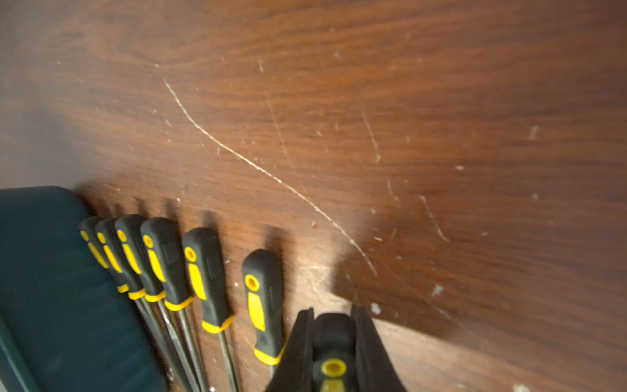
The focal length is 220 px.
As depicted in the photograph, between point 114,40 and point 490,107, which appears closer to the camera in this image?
point 490,107

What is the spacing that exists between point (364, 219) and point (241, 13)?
0.096 meters

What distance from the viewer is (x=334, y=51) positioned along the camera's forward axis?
81 millimetres

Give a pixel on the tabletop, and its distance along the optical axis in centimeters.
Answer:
(407,136), 7.8 centimeters

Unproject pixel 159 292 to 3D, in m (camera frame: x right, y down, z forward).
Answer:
(-0.120, 0.065, 0.162)

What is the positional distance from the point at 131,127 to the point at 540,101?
0.656ft

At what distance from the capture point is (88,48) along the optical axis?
14.0cm

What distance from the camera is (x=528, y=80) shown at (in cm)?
6.2

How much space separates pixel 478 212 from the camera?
75mm

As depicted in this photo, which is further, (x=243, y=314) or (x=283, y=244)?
(x=243, y=314)

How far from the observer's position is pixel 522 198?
0.069m

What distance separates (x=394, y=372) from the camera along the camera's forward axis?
6.0 cm

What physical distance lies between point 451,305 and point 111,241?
22.0 centimetres

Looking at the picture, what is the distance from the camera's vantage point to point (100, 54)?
0.137 m

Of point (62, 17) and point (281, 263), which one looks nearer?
point (281, 263)

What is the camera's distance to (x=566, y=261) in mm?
68

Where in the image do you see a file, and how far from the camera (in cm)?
(333, 342), 7.3 cm

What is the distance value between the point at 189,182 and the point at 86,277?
16.1 cm

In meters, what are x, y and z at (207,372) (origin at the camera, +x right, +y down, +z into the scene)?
(-0.090, 0.128, 0.172)
